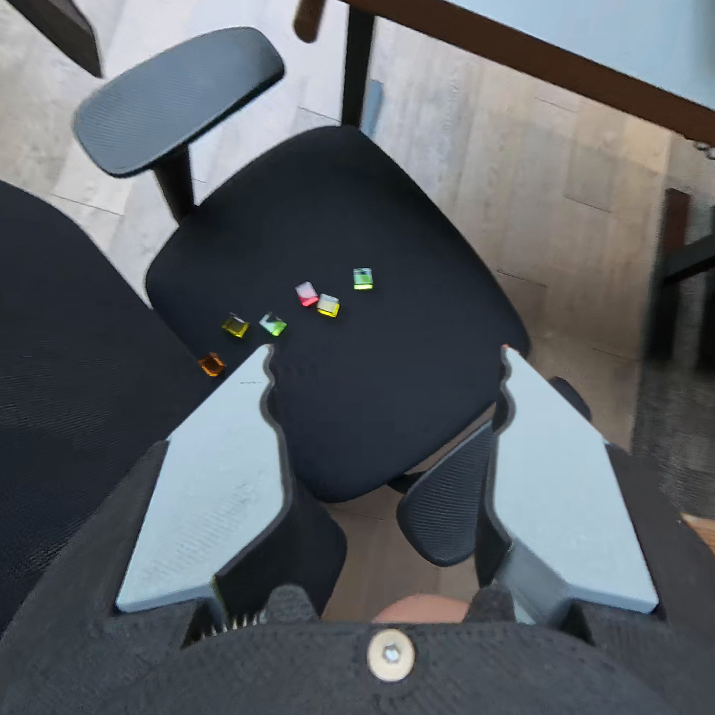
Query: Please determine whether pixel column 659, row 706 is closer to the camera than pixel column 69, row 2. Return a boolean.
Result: True
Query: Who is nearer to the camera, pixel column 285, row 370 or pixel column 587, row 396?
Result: Pixel column 285, row 370
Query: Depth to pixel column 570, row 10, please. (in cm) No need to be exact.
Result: Approximately 35cm
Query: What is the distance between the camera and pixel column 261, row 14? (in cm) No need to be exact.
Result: Approximately 123cm
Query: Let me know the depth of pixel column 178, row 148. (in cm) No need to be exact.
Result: Approximately 47cm
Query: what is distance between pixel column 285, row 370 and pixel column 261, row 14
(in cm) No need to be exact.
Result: Approximately 118cm
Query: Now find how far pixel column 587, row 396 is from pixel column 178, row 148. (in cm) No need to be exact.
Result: Approximately 113cm
